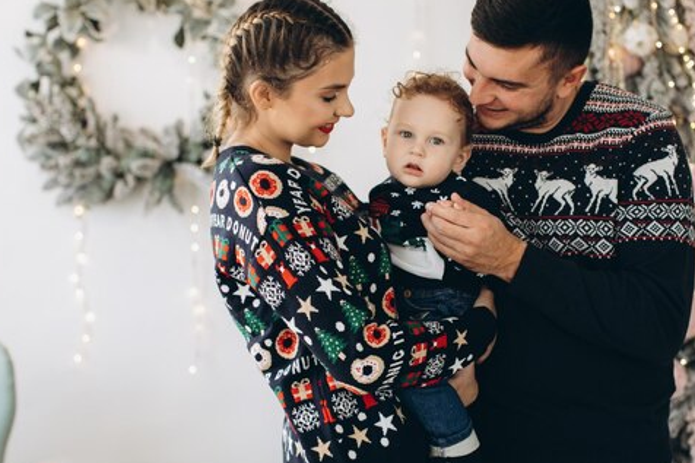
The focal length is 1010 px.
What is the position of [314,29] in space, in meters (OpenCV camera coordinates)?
(-0.05, -0.28, 1.43)

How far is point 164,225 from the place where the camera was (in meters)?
3.34

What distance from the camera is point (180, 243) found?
336 cm

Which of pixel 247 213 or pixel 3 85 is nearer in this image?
pixel 247 213

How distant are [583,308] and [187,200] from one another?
205 centimetres

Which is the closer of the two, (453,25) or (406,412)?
(406,412)

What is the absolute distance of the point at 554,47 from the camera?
1.64 meters

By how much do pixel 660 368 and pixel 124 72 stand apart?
2190mm

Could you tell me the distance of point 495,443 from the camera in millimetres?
1640

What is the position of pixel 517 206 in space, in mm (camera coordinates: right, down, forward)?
(281, -41, 1655)

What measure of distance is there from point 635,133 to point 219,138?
0.66 metres

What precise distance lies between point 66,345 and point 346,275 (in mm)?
2188

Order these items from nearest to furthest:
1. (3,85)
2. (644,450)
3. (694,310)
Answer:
(644,450) → (694,310) → (3,85)

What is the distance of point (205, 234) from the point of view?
3.37 metres

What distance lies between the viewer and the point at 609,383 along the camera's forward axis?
63.5 inches

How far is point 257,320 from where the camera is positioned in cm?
141

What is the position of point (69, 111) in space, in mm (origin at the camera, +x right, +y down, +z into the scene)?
(-865, -372, 3182)

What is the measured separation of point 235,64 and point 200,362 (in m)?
2.06

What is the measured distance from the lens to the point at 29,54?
321 centimetres

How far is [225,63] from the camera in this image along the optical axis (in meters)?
1.49

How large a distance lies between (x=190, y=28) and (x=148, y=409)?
4.14 ft

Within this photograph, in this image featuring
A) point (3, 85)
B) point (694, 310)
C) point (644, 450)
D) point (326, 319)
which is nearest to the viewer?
point (326, 319)
